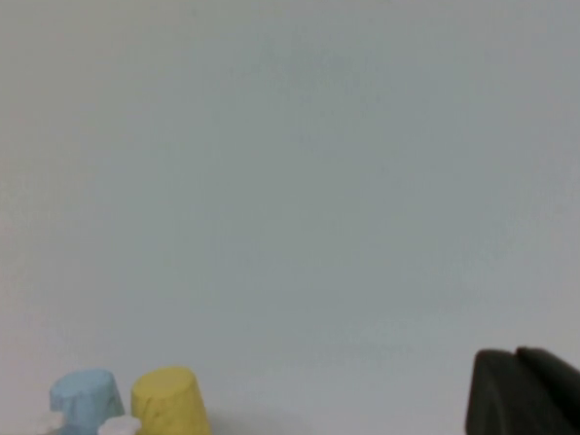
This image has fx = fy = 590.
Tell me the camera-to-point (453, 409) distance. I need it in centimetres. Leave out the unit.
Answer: 52.4
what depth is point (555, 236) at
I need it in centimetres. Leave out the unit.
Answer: 45.8
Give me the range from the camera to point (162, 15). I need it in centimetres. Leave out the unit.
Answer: 46.4
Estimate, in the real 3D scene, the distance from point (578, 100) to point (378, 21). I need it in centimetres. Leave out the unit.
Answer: 15.3
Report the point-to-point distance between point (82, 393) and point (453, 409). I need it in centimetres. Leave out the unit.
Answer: 31.4
